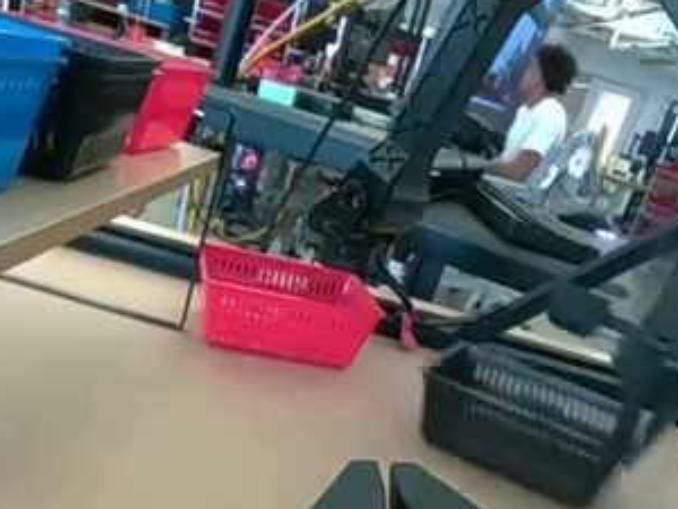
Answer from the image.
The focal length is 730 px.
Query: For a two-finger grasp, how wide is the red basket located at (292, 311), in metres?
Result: 0.143 metres, roughly.
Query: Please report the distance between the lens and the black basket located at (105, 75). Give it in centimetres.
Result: Approximately 35.5 centimetres.
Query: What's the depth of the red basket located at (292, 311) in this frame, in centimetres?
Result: Close to 61.0 centimetres.
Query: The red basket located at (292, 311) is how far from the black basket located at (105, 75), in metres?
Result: My estimate is 0.284 metres.
